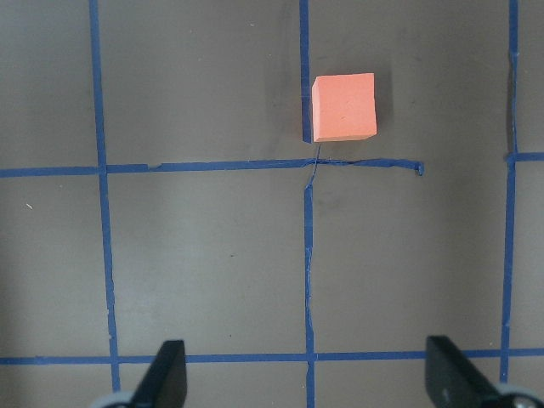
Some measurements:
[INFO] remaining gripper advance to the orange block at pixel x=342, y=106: 25.5cm.
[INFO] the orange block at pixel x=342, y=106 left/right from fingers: Right: 5.6cm.
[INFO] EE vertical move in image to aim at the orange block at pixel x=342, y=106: Up.
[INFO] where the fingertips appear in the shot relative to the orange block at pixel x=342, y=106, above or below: Below.
